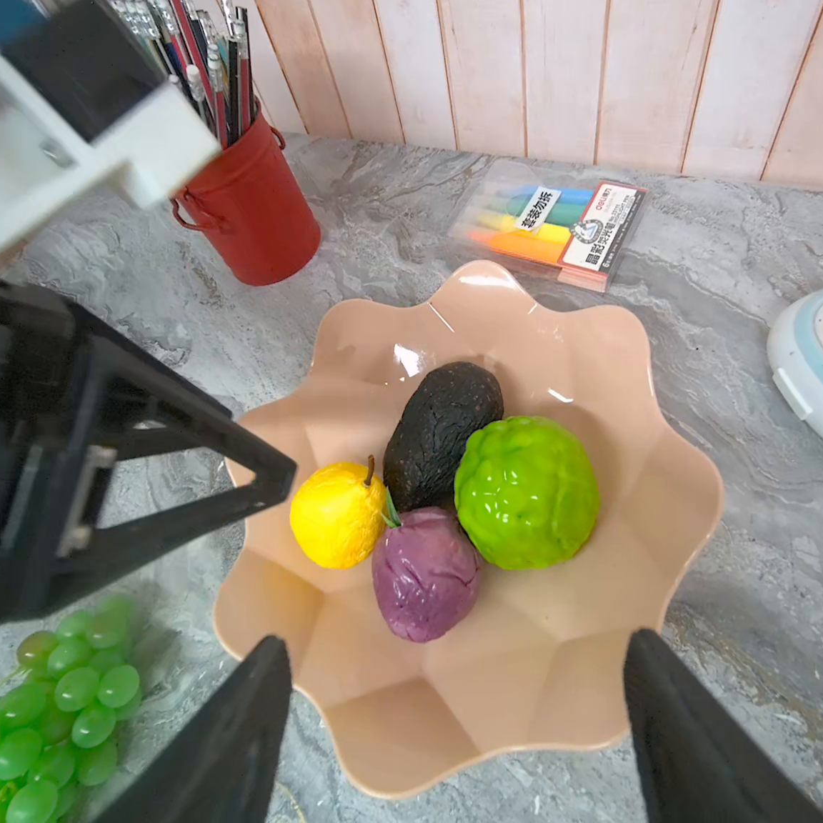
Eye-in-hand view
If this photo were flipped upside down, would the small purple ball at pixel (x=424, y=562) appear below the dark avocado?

No.

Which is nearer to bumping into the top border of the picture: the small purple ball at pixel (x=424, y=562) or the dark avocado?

The dark avocado.

